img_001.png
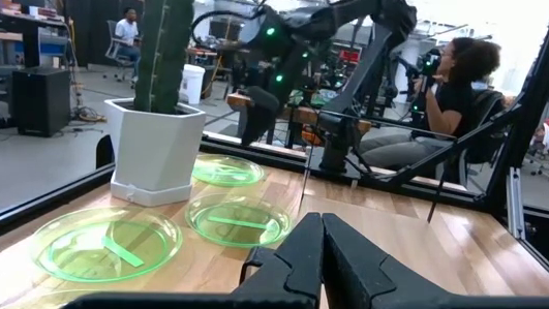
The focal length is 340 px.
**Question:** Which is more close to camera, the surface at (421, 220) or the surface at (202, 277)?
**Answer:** surface at (202, 277)

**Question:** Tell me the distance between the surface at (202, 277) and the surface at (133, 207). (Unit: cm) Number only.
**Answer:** 19.1

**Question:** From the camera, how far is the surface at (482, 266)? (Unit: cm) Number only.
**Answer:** 47.7

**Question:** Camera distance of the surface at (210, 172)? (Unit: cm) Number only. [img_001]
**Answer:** 68.4

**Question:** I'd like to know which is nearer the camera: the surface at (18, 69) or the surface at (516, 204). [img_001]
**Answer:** surface at (516, 204)

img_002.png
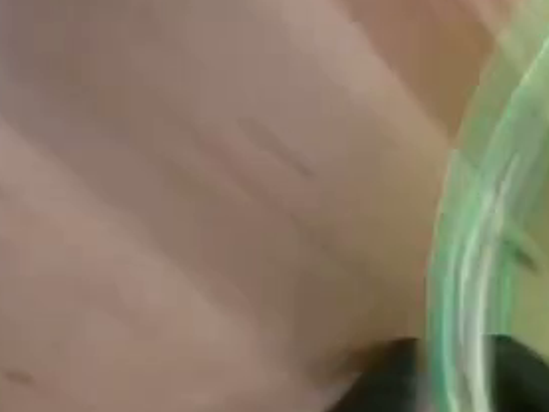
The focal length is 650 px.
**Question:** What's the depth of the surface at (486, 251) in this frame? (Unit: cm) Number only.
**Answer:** 10.8

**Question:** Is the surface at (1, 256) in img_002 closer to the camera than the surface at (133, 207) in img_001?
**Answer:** yes

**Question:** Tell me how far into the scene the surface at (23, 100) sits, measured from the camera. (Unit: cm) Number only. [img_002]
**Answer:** 9.4

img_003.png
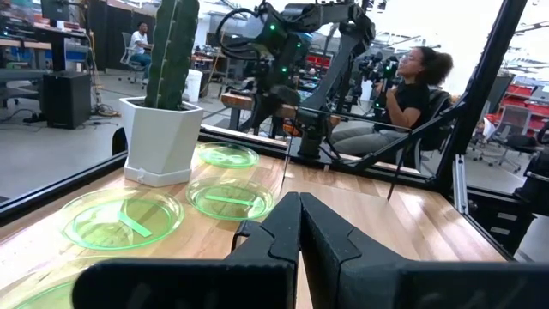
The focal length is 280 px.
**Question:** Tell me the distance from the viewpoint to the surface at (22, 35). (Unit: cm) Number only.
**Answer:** 300.6

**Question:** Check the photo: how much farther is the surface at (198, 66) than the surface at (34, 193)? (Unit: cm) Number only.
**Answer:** 416.1

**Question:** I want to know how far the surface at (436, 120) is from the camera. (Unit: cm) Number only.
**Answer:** 69.1

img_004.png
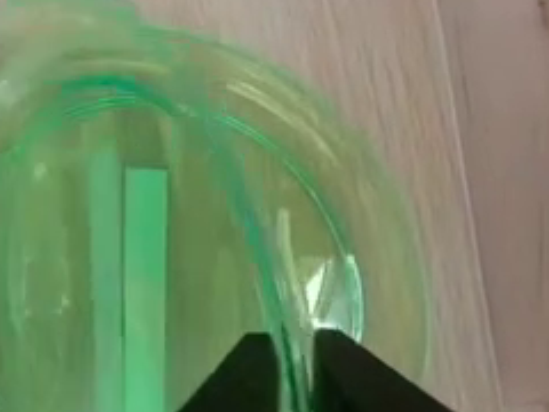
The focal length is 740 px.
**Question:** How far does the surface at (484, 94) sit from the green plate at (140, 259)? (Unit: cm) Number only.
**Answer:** 11.6

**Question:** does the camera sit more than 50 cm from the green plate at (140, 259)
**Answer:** no

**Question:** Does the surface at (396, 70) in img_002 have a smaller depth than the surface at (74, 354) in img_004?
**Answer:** yes

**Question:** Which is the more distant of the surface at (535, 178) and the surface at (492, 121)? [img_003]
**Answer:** surface at (492, 121)

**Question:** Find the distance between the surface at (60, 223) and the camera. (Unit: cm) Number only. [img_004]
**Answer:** 21.9

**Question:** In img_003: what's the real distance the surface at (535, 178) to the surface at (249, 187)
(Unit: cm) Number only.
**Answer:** 73.9

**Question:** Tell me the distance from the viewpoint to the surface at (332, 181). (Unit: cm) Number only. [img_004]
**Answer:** 20.7

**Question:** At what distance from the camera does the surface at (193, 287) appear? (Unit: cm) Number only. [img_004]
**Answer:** 21.7

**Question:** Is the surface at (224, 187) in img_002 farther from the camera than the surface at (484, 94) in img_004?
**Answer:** no

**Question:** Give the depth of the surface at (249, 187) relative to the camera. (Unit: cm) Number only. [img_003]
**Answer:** 56.9

